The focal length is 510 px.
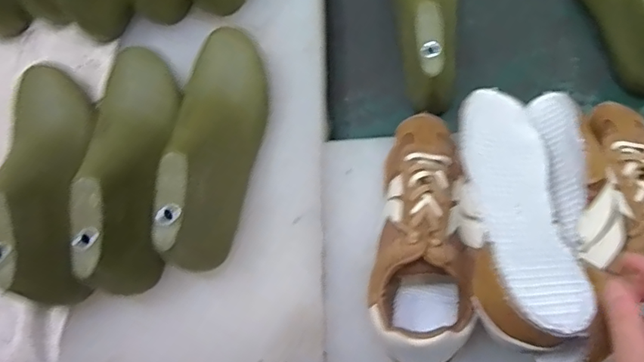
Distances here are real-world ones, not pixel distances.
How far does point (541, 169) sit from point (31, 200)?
0.44m

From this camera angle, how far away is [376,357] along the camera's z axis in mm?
453

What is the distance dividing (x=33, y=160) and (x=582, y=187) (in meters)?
0.48

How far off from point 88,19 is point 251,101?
7.62 inches

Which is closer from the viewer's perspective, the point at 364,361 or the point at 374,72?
the point at 364,361

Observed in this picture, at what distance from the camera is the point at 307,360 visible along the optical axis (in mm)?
472

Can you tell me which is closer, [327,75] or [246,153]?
[246,153]

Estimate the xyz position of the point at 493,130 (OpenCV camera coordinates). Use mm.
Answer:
(153, -45, 428)

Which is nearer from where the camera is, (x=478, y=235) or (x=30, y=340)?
(x=478, y=235)

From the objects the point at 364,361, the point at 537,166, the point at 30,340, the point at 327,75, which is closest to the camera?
the point at 537,166

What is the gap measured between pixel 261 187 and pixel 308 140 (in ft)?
0.23

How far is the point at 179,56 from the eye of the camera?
576 millimetres

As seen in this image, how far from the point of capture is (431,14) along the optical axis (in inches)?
19.80

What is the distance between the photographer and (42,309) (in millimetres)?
506

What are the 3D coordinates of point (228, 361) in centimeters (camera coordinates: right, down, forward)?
(-8.0, 16.3, 48.5)

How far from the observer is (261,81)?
1.794 ft

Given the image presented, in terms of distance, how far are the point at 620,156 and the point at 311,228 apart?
0.983ft

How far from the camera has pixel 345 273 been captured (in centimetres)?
49.2

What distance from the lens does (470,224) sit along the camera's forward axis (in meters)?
0.37

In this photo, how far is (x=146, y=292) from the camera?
1.674 ft

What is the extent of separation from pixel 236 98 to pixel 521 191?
29.8cm

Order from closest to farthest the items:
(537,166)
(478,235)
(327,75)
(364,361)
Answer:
(478,235), (537,166), (364,361), (327,75)

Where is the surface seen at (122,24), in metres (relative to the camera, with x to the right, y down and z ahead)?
(-0.216, -0.175, 0.600)
